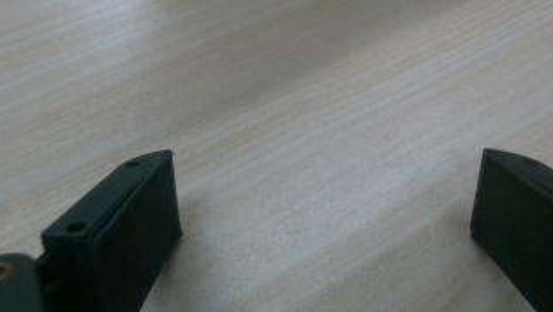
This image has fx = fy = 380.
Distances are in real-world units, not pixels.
Estimate the distance that separates the spot at pixel x=349, y=245 and the spot at pixel x=78, y=18. I get 0.128m.
The spot at pixel x=131, y=201 vs the spot at pixel x=423, y=44, which is nearer the lens? That's the spot at pixel x=131, y=201.
Is the spot at pixel x=494, y=307 further back in the scene than the spot at pixel x=78, y=18? True or false? False
The spot at pixel x=324, y=154 is how far from the camera? Somewhere near 0.115m.
